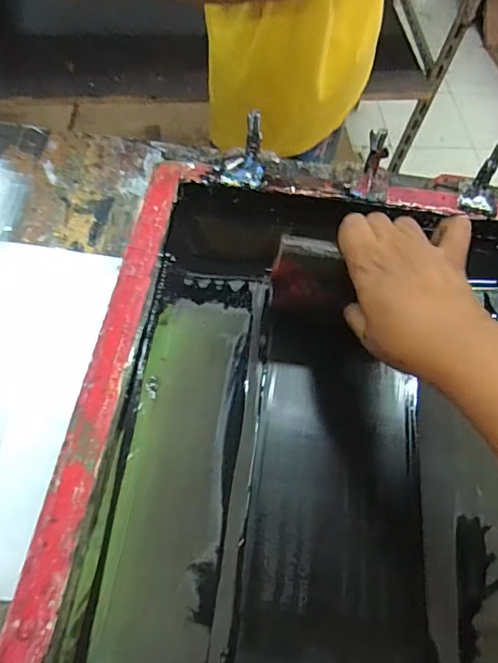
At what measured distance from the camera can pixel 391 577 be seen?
353 mm

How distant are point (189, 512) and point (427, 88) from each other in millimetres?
1257

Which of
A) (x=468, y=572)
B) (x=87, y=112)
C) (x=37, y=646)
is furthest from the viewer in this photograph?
(x=87, y=112)

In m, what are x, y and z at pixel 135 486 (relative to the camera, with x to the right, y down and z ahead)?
(-0.083, 0.114, 0.378)

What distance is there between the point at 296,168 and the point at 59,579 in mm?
459

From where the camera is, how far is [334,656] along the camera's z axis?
32.2cm

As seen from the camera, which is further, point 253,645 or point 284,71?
point 284,71

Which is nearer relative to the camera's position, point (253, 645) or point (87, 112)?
point (253, 645)

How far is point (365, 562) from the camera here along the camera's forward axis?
1.166ft

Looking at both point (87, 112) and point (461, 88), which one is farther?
point (461, 88)

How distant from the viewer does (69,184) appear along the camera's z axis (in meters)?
0.546

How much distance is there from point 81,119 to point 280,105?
4.206 ft

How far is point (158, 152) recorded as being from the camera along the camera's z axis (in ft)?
1.887

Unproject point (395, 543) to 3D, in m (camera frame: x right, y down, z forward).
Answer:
(0.104, 0.152, 0.367)

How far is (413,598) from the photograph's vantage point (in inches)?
13.71

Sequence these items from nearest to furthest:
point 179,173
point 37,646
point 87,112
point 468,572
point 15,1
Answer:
point 37,646
point 468,572
point 179,173
point 15,1
point 87,112

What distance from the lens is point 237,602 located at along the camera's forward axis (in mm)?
340

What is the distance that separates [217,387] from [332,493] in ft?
0.404

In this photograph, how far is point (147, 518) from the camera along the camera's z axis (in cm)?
36.6

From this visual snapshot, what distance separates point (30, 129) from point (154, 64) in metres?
0.714

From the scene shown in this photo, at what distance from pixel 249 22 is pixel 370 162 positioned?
30.9 centimetres

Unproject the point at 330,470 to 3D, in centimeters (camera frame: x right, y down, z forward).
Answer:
(6.2, 10.6, 39.1)

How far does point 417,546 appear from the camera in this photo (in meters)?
0.367
